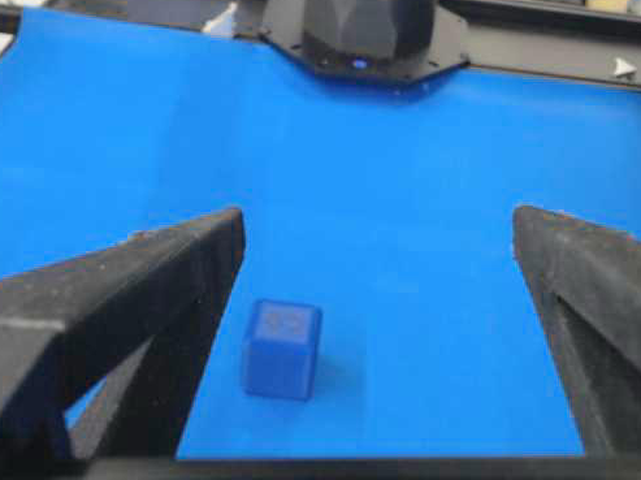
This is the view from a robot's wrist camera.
Q: Between the black frame rail and the blue block, which is at greater depth?
A: The black frame rail
Q: How wide is the blue block, for grasping purposes in inches?
A: 1.5 inches
Q: I'm curious how long the blue block is. Answer in inches.
A: 2.2 inches
Q: Calculate the distance from the blue block near (282, 347) to the black frame rail near (593, 65). Answer in inches.
A: 21.2 inches
